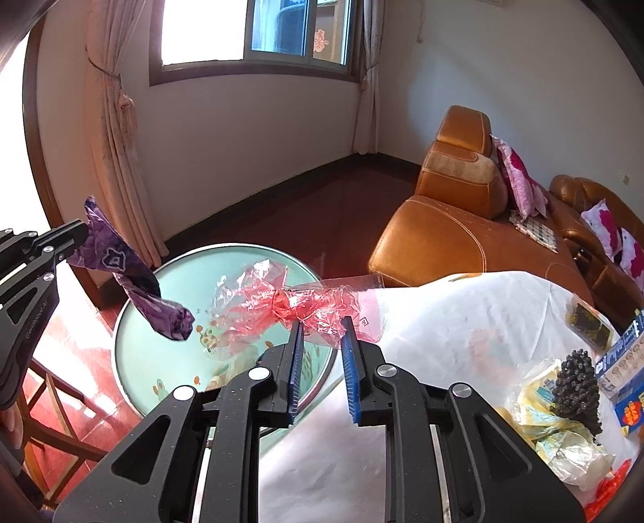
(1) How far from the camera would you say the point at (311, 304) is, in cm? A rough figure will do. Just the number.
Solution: 13
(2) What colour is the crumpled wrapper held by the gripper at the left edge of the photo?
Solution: The wrapper is purple.
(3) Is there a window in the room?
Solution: Yes, there is a window in the room.
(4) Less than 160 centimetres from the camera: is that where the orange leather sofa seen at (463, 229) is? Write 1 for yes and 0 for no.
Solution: 1
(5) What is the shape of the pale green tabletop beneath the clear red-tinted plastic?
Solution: The tabletop is round.
